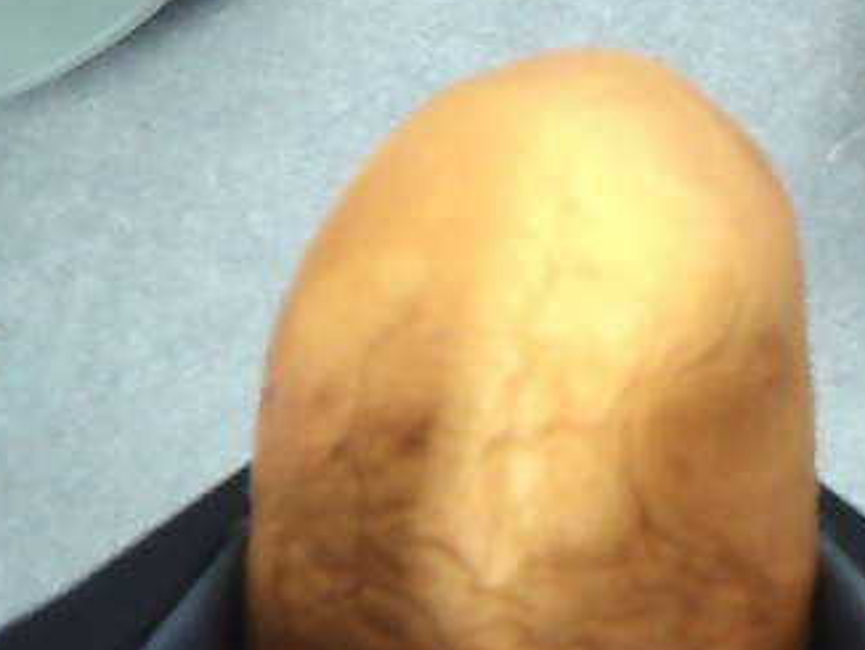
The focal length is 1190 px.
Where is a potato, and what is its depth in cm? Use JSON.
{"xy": [532, 473], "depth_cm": 8.6}
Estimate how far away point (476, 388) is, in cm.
8.8
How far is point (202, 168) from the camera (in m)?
0.349
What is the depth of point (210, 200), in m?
0.348
